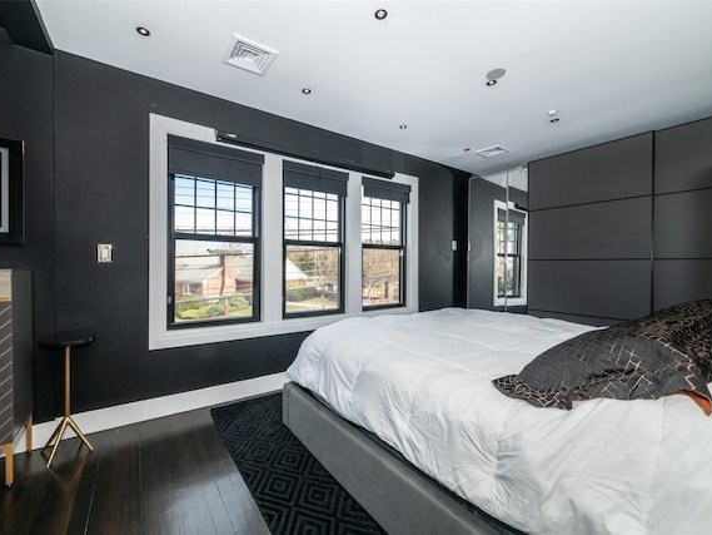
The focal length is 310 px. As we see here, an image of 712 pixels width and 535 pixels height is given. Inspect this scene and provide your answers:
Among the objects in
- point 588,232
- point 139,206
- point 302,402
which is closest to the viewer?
point 302,402

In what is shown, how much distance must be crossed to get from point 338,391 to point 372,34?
89.7 inches

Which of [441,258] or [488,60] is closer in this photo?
[488,60]

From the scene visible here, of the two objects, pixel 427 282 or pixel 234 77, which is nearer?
pixel 234 77

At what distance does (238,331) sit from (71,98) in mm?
2195

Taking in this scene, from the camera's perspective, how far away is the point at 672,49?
221 cm

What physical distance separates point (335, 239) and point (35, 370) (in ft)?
9.05

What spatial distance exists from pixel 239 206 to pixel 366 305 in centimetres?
191

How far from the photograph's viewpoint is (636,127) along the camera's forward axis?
3397 mm

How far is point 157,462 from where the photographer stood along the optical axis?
195cm

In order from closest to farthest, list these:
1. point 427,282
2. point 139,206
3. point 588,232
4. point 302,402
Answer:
point 302,402, point 139,206, point 588,232, point 427,282

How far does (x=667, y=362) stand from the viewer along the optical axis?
0.96 metres

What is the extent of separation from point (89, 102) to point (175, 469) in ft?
8.79

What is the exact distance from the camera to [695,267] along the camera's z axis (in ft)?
9.63

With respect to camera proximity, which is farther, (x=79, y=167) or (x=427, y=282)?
(x=427, y=282)

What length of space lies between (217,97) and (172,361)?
7.85ft

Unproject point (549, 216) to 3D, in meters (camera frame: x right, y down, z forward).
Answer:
(2.40, -0.64, 3.91)

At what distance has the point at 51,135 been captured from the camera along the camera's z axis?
2157 millimetres

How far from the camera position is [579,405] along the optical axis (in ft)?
3.23

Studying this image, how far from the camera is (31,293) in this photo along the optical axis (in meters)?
2.06

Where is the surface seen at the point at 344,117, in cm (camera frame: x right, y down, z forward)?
(-12, -157, 323)

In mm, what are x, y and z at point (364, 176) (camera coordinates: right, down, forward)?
(100, -1128, 3831)

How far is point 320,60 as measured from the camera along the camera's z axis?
2332mm
